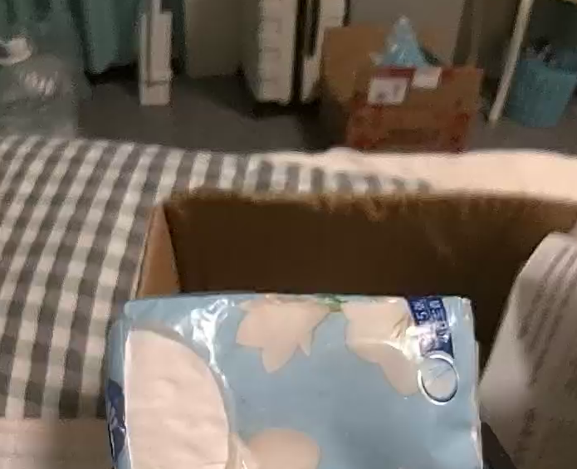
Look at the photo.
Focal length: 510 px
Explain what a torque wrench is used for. A torque wrench is used to tighten a bolt or nut to a chosen torque.
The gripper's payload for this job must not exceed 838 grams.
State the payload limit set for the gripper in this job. The gripper's payload limit is 838 grams.
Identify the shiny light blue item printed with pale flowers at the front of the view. It is a plastic-wrapped pack of tissues.
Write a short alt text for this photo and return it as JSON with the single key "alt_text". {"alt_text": "A blue floral tissue pack at an open cardboard box on a checkered cloth, with another carton on the floor behind."}
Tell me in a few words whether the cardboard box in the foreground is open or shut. Open at the top
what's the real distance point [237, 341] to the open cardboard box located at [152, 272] 6.0 cm
